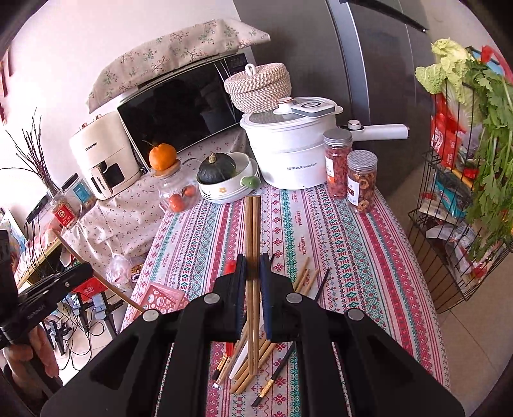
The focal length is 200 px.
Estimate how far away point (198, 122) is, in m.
0.586
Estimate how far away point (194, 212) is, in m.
0.537
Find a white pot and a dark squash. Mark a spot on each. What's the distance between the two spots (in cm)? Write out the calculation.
White pot: at (287, 144), depth ≈ 37.8 cm
Dark squash: at (218, 168), depth ≈ 47.7 cm
Gap across the image ≈ 15.9 cm
Depth gap = 47.7 - 37.8 = 9.9 cm
Distance = √(gap across the image² + depth gap²) = √(15.9² + 9.9²) = 18.7 cm
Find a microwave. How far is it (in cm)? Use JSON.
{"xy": [184, 106], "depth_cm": 53.2}
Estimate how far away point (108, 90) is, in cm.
35.8
